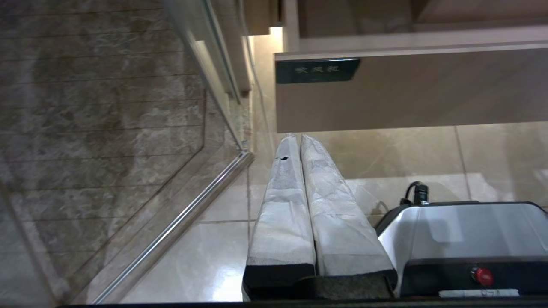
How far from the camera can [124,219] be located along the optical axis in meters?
0.65

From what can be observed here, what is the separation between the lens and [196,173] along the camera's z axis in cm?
67.5

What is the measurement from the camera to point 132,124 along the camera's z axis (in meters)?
0.71

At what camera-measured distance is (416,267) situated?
42.7 cm

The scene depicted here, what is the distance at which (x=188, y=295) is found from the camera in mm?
622

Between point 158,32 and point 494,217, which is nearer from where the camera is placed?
point 494,217

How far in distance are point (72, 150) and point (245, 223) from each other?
466mm

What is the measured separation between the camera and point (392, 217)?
0.45 meters

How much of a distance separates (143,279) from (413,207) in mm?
587

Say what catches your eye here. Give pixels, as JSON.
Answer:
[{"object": "dark label", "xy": [317, 70]}]

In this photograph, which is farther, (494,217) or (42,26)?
(42,26)

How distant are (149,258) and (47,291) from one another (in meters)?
0.21

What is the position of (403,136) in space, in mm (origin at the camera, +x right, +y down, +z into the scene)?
(344, -55, 727)

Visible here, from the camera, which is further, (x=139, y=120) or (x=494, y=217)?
(x=139, y=120)

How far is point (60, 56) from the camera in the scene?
764 millimetres

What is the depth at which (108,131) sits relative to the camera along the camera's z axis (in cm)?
70.4

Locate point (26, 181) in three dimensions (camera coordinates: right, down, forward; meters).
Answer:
(-0.595, 0.058, 0.672)

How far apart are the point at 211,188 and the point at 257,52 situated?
39.6cm
